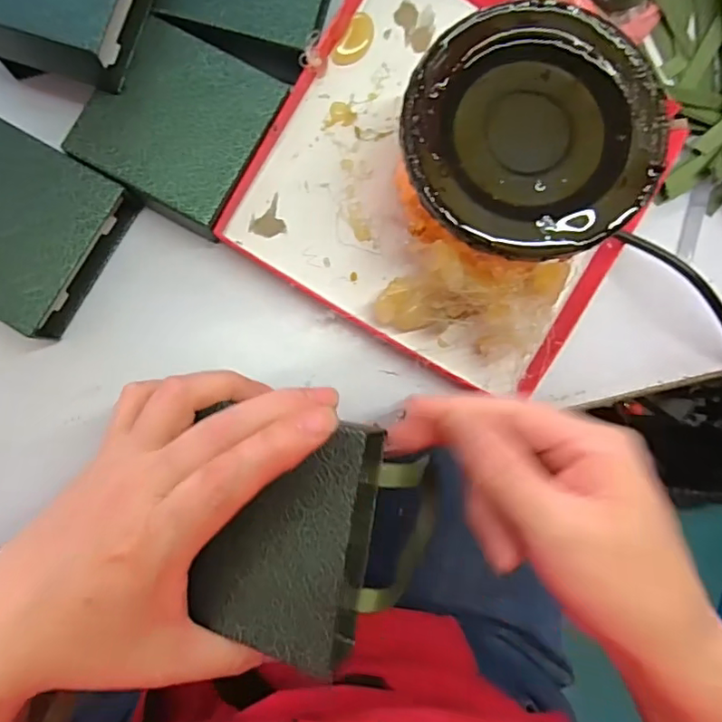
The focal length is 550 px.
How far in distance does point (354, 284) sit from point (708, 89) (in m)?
0.241

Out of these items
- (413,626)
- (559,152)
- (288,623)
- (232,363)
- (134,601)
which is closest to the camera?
(134,601)

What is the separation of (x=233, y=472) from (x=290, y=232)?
0.538 ft

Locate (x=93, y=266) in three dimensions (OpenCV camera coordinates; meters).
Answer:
(-0.157, -0.056, 0.304)

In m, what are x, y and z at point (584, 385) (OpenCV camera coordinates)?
(0.125, 0.012, 0.333)

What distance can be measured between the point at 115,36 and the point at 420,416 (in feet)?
0.837

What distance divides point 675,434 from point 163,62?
92.3 centimetres

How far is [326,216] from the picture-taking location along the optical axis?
12.35 inches

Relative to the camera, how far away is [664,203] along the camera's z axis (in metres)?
0.344

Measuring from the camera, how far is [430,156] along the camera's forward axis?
0.245 metres

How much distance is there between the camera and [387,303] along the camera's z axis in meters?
0.301

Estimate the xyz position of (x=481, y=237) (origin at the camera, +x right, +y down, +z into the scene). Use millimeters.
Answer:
(52, -55, 247)

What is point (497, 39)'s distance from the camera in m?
0.249

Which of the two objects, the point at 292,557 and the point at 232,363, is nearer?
the point at 292,557

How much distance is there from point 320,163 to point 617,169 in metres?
0.151

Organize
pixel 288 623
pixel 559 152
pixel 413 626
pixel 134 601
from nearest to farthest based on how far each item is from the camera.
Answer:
pixel 134 601 < pixel 288 623 < pixel 559 152 < pixel 413 626

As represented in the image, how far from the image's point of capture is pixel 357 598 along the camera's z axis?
0.251m

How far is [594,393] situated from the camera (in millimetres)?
334

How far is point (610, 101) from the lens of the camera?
0.258 metres

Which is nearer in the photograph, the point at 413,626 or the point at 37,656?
the point at 37,656

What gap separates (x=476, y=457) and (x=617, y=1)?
0.954ft

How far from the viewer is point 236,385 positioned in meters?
0.243

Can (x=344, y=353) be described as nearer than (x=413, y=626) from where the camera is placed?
Yes
